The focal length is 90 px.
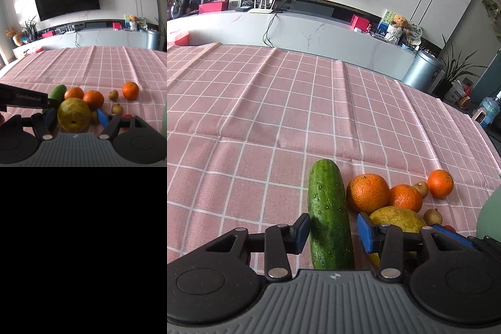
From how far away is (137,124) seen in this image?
0.074 m

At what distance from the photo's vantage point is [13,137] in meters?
0.043

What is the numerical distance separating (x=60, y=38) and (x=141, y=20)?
1563 mm

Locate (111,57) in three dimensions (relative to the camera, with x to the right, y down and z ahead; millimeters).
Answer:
(118, -109, 393)

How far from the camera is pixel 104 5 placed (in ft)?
4.194

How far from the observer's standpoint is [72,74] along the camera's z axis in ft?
1.083

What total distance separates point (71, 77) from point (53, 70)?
4.02 inches

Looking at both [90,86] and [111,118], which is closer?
[111,118]

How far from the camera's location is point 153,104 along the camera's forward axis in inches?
7.46

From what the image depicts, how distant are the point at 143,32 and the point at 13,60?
3.080 metres

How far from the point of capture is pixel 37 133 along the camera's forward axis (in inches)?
2.23

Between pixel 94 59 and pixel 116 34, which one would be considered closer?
pixel 94 59

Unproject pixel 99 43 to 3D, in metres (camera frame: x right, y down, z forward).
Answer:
(0.292, -0.702, 1.555)

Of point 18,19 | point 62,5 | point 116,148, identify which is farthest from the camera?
point 18,19

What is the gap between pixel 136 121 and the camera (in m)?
0.078

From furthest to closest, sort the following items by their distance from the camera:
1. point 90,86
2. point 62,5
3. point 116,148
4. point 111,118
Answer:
point 62,5, point 90,86, point 111,118, point 116,148

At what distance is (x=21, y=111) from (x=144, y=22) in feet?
6.664

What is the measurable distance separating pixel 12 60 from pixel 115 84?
2843 millimetres

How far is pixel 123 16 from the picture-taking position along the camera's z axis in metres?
1.331

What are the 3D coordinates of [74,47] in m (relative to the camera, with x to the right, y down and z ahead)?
(-0.162, -0.672, 1.697)

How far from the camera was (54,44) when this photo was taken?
1.721 metres

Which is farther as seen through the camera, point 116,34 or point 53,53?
point 116,34

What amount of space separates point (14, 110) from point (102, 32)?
5.275 feet
